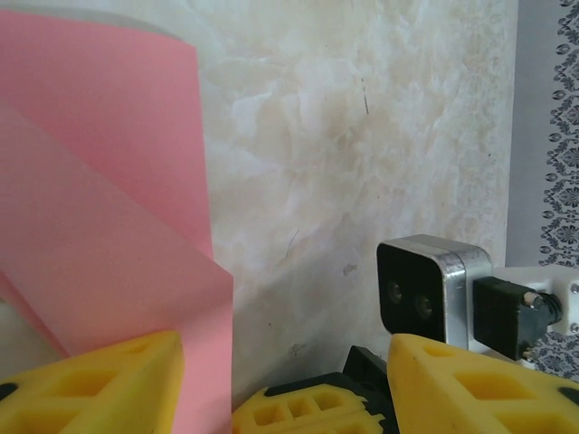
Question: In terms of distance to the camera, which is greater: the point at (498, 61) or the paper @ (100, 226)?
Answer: point at (498, 61)

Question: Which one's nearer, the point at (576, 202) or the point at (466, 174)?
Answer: point at (466, 174)

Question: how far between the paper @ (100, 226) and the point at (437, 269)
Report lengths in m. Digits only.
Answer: 0.097

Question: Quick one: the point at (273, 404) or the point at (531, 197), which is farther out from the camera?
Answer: point at (531, 197)

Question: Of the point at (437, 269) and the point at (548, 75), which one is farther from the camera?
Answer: point at (548, 75)

